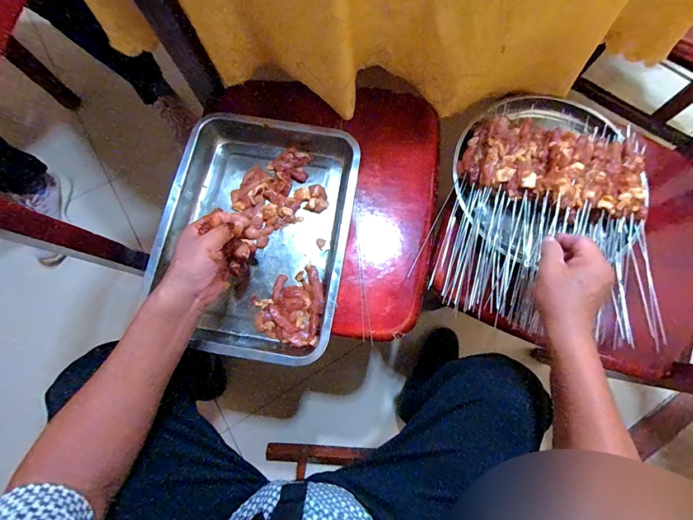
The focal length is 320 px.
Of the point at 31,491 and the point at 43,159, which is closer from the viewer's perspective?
the point at 31,491

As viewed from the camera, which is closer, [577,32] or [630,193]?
[577,32]

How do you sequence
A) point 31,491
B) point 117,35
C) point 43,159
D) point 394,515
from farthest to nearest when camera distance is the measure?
point 43,159
point 117,35
point 394,515
point 31,491

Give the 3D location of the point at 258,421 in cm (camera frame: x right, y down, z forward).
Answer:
(-21.9, 40.5, 80.8)

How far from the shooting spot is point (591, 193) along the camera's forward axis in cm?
47.0

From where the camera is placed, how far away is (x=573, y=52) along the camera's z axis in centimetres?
45.8

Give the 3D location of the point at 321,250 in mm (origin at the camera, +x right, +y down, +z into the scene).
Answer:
(-38, -15, 491)

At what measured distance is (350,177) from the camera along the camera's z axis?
485 millimetres

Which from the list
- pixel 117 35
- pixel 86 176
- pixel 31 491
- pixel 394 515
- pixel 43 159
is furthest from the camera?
pixel 86 176

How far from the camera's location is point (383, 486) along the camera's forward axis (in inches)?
16.77

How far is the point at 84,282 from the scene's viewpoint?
0.90 metres

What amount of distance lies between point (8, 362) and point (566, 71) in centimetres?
139.2

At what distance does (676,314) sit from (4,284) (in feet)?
4.69

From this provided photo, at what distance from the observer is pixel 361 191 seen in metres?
0.53

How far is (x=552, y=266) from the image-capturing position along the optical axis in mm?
362

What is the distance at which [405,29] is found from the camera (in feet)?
1.60

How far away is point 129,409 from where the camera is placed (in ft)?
1.10

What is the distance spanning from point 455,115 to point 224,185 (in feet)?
1.35

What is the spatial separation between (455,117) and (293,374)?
69.2cm

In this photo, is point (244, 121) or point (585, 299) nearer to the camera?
point (585, 299)

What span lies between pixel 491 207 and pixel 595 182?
0.492ft

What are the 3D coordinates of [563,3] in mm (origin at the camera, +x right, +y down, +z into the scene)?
(262, -310, 389)
